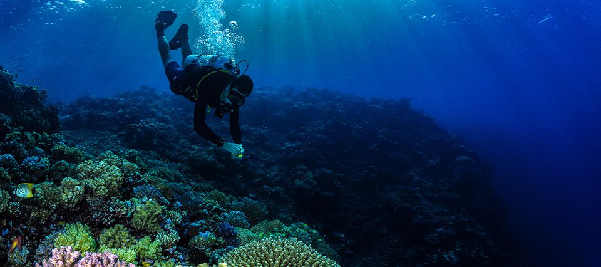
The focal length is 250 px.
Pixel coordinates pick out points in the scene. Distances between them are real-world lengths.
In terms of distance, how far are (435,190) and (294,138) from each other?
364 inches

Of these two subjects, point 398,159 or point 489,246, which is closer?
point 489,246

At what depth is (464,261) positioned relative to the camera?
35.0 feet

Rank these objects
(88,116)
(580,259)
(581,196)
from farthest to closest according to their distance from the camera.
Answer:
1. (581,196)
2. (580,259)
3. (88,116)

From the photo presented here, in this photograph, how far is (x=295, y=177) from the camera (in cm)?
1262

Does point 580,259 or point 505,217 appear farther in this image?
point 580,259

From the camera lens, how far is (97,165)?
443cm

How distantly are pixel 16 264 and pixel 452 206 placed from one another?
53.2 ft

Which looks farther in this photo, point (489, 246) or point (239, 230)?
point (489, 246)

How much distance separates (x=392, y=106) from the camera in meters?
25.0

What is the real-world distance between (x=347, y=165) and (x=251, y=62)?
67.1 m

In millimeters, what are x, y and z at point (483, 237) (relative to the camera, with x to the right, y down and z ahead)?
(8733, 4941, 12000)

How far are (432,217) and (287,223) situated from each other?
307 inches

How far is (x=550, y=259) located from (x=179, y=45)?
98.0 feet

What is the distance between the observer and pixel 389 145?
723 inches

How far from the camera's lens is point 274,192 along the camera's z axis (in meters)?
11.0

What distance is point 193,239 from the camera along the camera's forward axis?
4.00 m

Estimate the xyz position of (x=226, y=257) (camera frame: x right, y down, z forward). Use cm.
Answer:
(-101, 169, 342)

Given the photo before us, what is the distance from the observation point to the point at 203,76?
178 inches

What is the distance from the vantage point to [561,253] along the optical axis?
22.1 metres

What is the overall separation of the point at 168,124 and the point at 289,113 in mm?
8995

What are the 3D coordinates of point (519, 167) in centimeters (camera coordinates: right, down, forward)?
(3139, 489, 3609)

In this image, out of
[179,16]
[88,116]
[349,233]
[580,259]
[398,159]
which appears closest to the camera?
[349,233]
